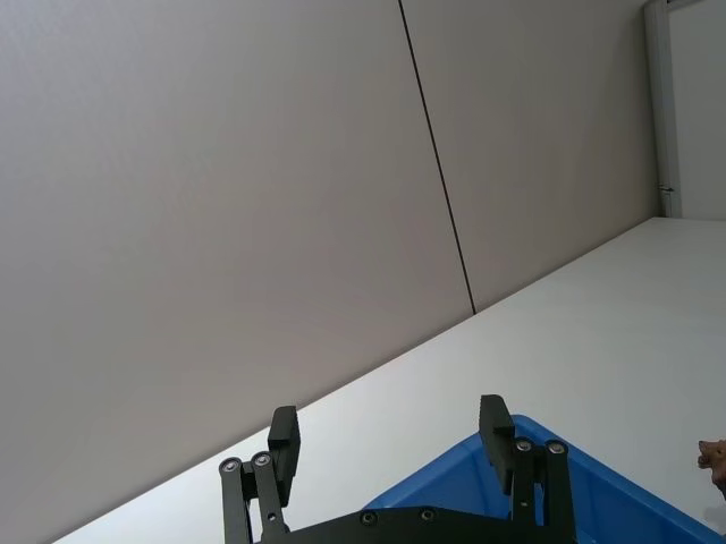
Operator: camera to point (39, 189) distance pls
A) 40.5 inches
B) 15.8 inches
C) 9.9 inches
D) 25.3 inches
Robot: B) 15.8 inches
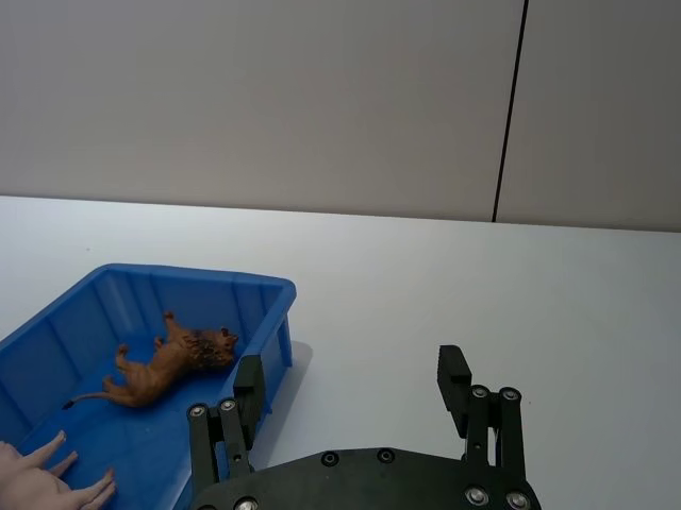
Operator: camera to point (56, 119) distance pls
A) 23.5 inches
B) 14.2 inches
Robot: A) 23.5 inches
